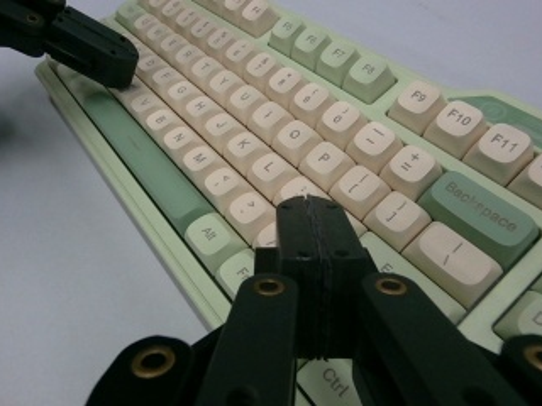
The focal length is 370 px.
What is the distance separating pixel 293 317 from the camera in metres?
0.062

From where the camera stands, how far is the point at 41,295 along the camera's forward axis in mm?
178

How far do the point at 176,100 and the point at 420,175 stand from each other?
0.127 m

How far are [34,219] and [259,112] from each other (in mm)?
142

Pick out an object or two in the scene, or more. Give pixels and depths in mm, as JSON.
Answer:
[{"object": "Backspace key", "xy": [480, 217], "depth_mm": 123}]

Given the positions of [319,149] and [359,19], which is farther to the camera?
[359,19]

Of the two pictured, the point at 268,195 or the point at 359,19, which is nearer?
the point at 268,195

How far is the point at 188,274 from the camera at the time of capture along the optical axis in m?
0.144

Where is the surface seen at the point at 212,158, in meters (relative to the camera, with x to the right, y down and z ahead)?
(-0.026, -0.020, 0.167)

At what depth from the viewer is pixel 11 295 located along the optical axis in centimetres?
18.1

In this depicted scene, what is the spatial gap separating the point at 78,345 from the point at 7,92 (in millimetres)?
226

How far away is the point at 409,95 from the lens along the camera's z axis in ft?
0.505

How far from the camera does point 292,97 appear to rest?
0.175m

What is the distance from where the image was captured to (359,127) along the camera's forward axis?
0.156 m

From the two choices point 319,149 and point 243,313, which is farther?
point 319,149

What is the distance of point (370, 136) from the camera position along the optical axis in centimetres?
15.0

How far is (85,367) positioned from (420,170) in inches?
6.23

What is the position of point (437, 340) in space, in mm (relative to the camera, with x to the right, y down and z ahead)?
(25, 21, 54)
